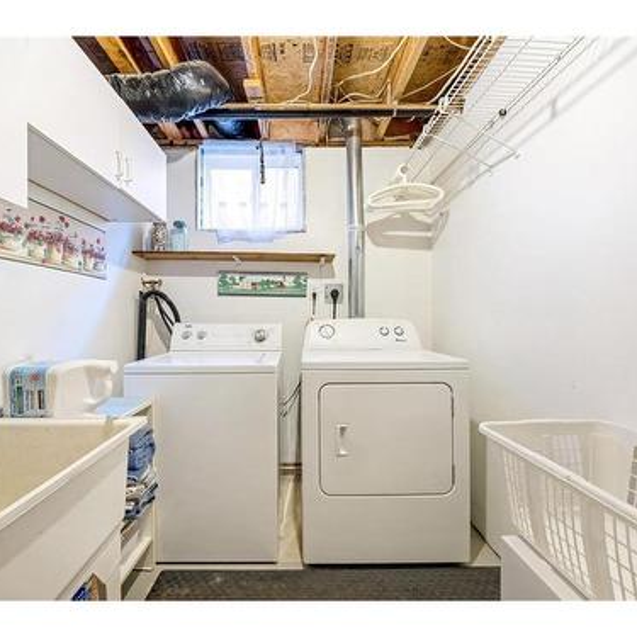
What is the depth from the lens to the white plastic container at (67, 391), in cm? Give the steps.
Opposite edges: (3, 392), (114, 386)
Physical size parallel to the image plane ≈ 36.3 cm
Size in pixels = sqrt((114 - 3)^2 + (392 - 386)^2) = 111 px
Focal length ≈ 370 px
Depth = focal length * physical size / size in pixels = 370 * 36.3 / 111 = 121.0 cm
